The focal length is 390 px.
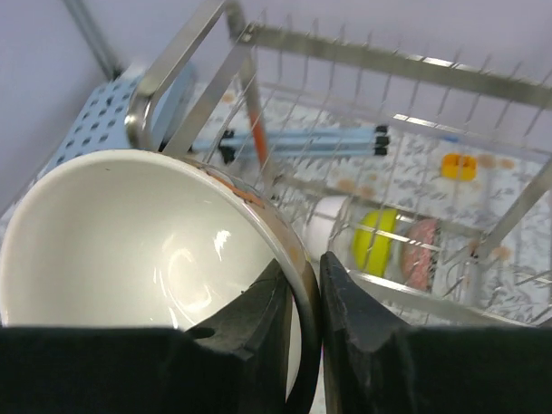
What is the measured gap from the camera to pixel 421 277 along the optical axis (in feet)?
1.73

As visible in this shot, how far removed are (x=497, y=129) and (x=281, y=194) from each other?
438 millimetres

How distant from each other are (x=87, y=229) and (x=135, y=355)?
13.3 cm

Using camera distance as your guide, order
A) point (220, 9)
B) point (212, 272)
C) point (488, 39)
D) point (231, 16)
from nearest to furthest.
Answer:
point (212, 272)
point (220, 9)
point (231, 16)
point (488, 39)

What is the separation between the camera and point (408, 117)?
2.522 ft

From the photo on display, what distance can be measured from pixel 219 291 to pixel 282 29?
0.34 meters

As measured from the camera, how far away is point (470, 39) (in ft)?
1.98

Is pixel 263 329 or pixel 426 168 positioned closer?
pixel 263 329

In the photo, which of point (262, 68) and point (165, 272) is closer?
point (165, 272)

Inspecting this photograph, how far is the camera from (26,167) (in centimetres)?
85.6

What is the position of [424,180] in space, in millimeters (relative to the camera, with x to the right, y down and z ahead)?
(283, -50, 724)

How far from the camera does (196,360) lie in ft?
0.13

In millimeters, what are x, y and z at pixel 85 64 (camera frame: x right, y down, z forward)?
(-430, -323, 924)

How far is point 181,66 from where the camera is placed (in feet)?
1.12

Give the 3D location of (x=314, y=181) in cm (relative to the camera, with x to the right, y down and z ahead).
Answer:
(7.7, -4.9, 75.9)

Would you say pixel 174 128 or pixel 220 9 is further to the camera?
pixel 174 128

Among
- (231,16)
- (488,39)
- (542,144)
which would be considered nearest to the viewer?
(231,16)

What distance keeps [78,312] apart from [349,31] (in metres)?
0.66

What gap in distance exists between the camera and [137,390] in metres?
0.03

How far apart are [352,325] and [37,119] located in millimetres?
950

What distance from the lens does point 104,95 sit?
36.11 inches

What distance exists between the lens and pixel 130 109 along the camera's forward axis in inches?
12.39

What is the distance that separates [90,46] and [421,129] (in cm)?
76.3
